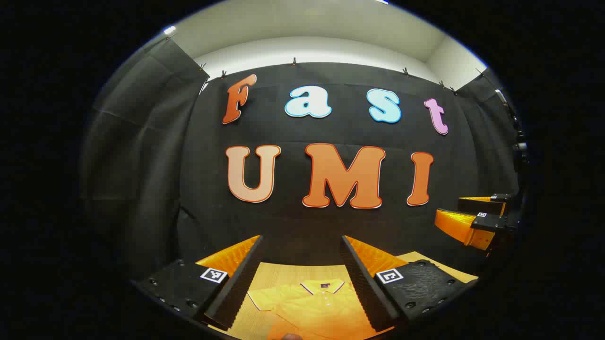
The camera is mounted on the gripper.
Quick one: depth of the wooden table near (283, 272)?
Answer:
Around 60.3 cm.
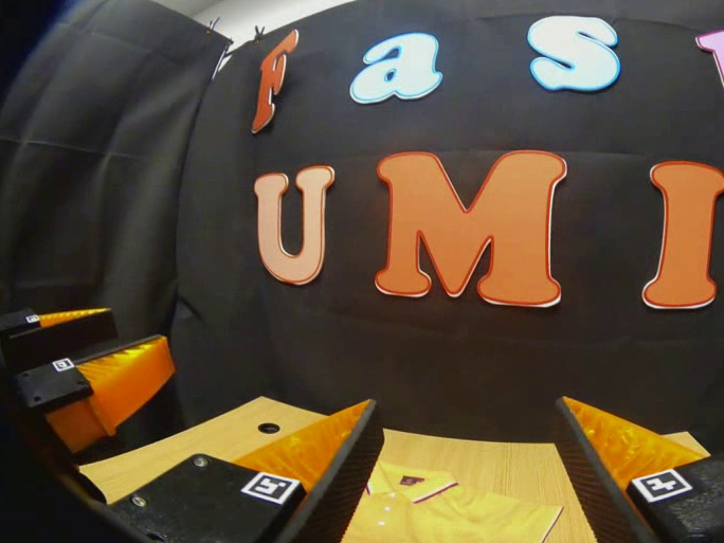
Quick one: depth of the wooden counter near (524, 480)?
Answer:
Around 45.6 cm.
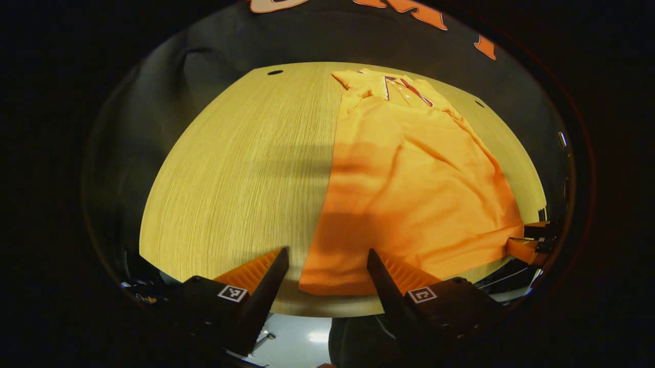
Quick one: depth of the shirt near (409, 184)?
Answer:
Around 17.3 cm.
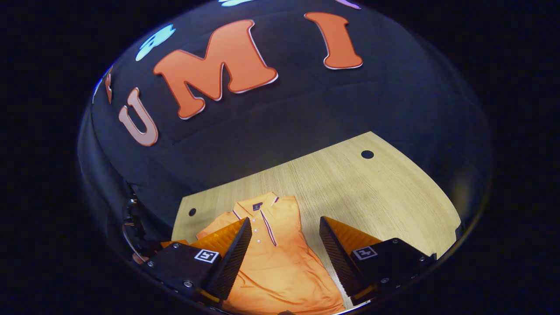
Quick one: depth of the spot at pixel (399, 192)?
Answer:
Around 30.2 cm.
